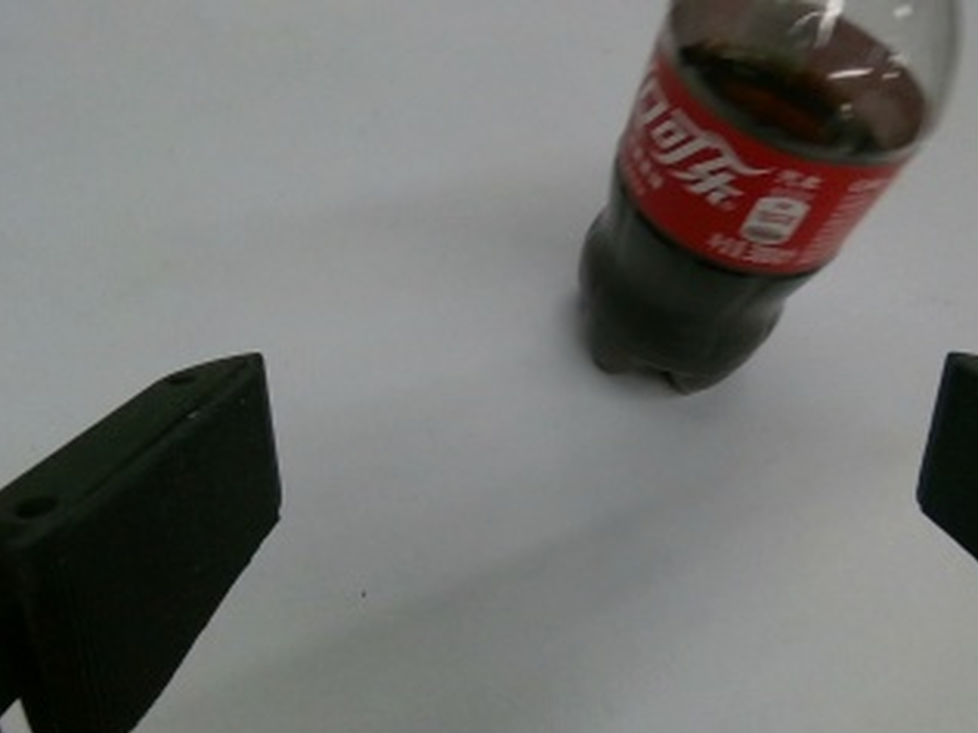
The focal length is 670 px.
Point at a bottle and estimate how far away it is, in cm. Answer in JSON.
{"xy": [793, 88], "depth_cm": 12.5}
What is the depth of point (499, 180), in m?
0.24
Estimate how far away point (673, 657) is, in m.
0.17
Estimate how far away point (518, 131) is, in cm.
26.0
